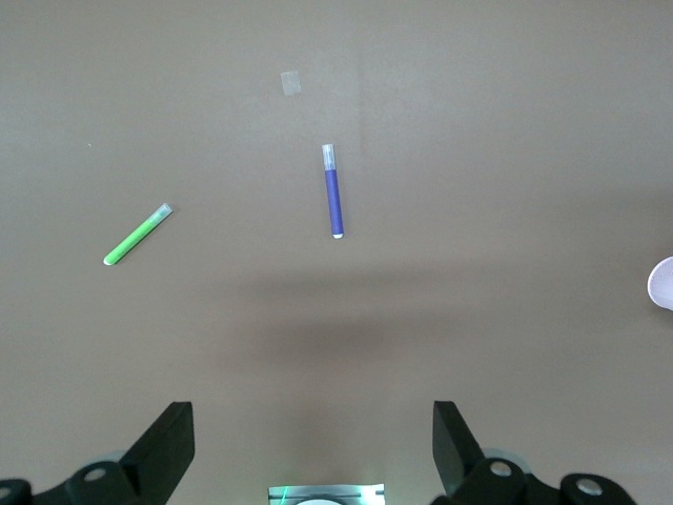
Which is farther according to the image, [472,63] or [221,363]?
[221,363]

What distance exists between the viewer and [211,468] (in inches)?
27.08

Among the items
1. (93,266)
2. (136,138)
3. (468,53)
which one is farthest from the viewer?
(93,266)

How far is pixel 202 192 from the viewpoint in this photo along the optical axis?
0.588m

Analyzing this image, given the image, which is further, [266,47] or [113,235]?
[113,235]

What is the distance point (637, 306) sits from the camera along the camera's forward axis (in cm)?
60.0

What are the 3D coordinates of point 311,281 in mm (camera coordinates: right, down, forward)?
(-42, 36, 611)

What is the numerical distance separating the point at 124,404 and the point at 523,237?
681mm

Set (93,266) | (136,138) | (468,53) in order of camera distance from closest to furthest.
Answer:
1. (468,53)
2. (136,138)
3. (93,266)

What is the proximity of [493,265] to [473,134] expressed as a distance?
19.0 centimetres

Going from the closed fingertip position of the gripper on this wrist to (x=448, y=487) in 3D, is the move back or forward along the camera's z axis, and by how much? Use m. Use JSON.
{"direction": "back", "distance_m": 0.036}

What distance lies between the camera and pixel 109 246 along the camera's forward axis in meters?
0.610

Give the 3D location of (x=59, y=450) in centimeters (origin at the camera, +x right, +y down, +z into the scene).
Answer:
(-47.9, 33.1, 69.0)

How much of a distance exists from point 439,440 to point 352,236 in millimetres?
460

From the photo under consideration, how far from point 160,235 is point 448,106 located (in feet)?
1.480

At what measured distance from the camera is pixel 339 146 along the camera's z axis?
1.862 ft

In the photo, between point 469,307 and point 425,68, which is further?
point 469,307

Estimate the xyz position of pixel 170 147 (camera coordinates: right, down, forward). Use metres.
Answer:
(-0.240, -0.155, 0.576)

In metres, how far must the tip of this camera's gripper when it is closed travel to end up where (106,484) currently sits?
0.080

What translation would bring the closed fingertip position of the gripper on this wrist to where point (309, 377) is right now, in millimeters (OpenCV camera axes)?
(-37, 128, 480)

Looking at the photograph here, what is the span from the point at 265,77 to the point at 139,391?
528 millimetres

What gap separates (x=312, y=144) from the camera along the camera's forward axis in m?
0.568

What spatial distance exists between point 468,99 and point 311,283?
1.109 ft

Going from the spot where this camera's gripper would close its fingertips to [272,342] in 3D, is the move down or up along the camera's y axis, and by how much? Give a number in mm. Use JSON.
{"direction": "down", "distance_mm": 70}

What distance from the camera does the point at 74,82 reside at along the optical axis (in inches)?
22.09

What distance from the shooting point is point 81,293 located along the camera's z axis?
62.8cm

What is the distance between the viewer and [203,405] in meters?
0.662
